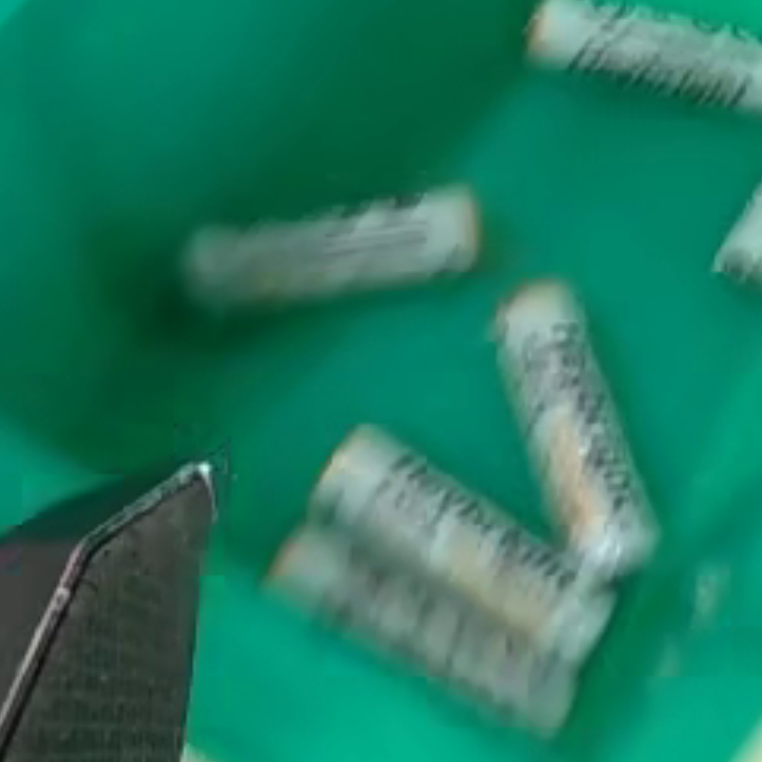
In the real world, the longest dimension of the silver battery @ [409, 510] is about 4.8 cm.
